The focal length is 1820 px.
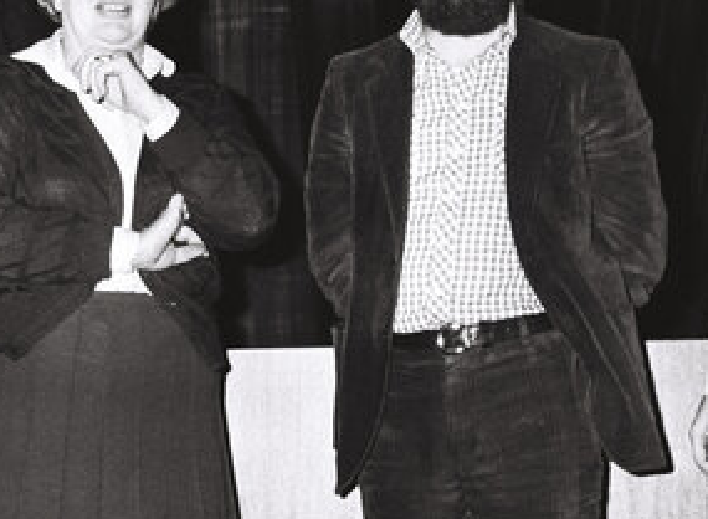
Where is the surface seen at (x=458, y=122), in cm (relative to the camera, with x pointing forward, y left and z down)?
(282, -16, -21)

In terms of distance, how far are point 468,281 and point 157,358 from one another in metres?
0.48

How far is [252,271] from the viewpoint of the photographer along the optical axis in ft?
17.1

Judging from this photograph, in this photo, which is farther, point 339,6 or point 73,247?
point 339,6

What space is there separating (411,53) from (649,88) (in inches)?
107

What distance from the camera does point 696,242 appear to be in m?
5.44

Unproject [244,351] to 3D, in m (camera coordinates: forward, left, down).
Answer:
(3.42, 0.21, 0.17)

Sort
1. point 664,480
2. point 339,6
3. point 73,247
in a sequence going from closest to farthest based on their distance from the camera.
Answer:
point 73,247 < point 664,480 < point 339,6

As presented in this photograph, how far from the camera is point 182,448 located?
275 centimetres

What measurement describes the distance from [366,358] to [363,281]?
12cm

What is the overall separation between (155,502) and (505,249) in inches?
25.6

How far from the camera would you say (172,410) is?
275 centimetres

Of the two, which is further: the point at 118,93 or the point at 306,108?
the point at 306,108

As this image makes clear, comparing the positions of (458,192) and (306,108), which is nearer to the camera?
(458,192)

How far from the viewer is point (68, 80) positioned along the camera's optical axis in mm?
2785

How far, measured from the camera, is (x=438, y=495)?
2.77m

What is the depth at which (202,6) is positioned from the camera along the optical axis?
16.8 feet

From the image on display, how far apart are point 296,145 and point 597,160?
230 centimetres

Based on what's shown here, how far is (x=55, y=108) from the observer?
2.76 m

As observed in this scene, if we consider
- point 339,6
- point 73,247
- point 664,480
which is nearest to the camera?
point 73,247

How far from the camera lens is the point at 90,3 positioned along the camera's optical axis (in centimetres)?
275

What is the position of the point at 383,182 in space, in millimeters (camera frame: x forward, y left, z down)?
(2807, -45, -117)

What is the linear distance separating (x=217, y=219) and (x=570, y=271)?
0.53 m
